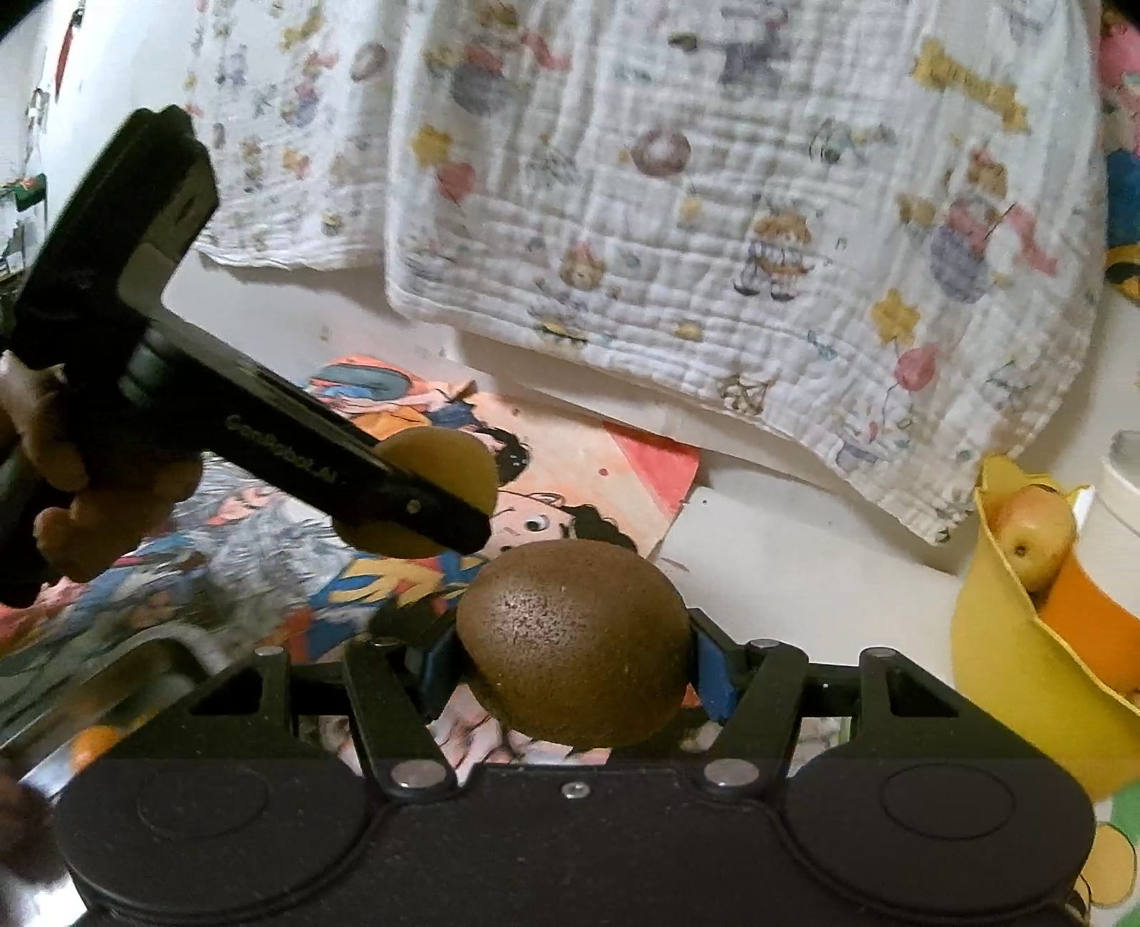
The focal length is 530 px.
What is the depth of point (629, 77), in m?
0.25
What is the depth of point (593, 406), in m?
0.37
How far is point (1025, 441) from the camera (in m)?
0.23
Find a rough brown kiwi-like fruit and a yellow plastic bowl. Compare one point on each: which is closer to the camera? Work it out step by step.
Rough brown kiwi-like fruit: at (576, 639), depth ≈ 11.1 cm
Yellow plastic bowl: at (1015, 667), depth ≈ 15.8 cm
Comparison: 11.1 < 15.8
Answer: rough brown kiwi-like fruit
